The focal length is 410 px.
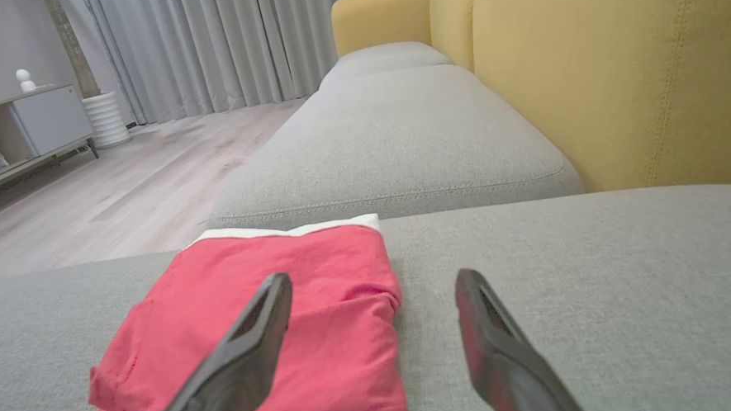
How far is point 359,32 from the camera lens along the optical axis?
8.803ft

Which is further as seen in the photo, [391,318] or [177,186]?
[177,186]

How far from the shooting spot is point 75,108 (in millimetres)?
2654

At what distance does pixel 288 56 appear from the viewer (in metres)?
3.545

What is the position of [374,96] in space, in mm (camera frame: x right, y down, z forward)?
(22, -262, 1021)

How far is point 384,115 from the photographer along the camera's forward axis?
81.1 cm

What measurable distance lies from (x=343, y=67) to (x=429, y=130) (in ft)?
4.660

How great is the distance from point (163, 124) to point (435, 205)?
12.208ft

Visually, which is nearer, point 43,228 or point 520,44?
point 520,44

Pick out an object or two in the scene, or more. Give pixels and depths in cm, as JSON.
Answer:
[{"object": "finished-looking folded red cloth", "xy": [334, 384], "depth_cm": 17.4}]

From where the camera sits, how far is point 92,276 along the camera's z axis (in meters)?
0.392

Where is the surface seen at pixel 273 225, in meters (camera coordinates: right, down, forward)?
(-0.130, 0.030, 0.579)

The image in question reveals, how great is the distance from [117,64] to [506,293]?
4.227m

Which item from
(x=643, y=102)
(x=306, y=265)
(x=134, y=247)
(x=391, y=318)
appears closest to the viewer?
(x=391, y=318)

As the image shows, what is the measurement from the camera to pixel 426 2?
2.504 meters

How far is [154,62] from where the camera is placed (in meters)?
3.607

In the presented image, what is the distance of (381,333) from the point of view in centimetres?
19.7

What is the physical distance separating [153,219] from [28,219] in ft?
2.543
